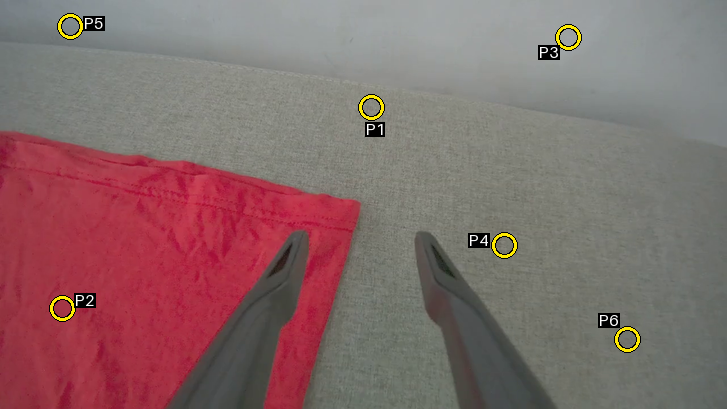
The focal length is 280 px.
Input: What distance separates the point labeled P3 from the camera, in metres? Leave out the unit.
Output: 0.231
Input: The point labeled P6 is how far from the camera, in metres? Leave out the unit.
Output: 0.159
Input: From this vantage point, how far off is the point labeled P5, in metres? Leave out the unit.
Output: 0.306
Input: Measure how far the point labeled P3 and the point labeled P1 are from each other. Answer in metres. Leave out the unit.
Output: 0.186
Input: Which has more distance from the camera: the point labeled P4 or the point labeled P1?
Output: point labeled P1
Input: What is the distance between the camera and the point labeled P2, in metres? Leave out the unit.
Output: 0.141
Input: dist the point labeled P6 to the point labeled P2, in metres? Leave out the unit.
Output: 0.319
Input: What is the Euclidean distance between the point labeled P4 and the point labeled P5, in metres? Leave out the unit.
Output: 0.507
